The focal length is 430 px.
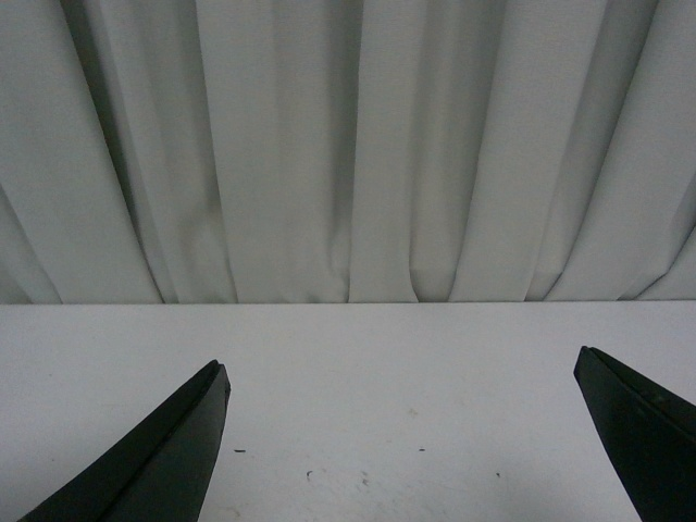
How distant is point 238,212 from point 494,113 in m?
0.258

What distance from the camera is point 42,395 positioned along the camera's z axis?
1.333 feet

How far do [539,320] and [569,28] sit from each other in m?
0.303

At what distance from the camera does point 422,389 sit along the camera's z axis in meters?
0.416

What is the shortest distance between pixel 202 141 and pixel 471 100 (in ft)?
0.832

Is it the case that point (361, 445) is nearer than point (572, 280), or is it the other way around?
point (361, 445)

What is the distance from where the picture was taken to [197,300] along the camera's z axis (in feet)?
1.714

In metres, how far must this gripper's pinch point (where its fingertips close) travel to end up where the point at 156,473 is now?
0.051

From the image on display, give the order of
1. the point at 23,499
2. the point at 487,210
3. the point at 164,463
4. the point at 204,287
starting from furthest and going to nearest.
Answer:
the point at 204,287 → the point at 487,210 → the point at 23,499 → the point at 164,463

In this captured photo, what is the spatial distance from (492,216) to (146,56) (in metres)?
0.348

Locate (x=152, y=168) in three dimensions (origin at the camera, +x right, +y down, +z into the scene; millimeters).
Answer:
(-184, -93, 407)

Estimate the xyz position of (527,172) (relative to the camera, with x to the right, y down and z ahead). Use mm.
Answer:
(169, -89, 407)

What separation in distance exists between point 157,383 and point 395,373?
0.768 ft

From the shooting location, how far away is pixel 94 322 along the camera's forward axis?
1.616 ft

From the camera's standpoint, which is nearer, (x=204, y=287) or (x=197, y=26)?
(x=197, y=26)

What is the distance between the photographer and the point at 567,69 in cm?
35.4

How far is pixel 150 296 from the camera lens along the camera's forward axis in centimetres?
51.7

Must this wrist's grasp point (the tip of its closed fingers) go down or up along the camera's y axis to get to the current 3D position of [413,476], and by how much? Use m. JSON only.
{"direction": "down", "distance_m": 0.144}

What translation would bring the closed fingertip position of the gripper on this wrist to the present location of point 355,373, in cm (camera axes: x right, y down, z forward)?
(-0.1, 8.5, 33.3)

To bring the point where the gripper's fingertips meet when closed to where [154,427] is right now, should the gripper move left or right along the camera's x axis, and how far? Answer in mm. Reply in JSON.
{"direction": "left", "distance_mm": 42}

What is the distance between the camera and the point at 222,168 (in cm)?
40.5

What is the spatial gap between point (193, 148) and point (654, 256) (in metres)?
0.502

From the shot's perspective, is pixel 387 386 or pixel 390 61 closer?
pixel 390 61

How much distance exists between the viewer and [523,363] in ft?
1.458

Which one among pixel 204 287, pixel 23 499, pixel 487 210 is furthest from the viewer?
pixel 204 287

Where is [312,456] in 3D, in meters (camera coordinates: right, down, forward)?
(-0.029, 0.156, 0.354)

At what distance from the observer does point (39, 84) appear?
0.364m
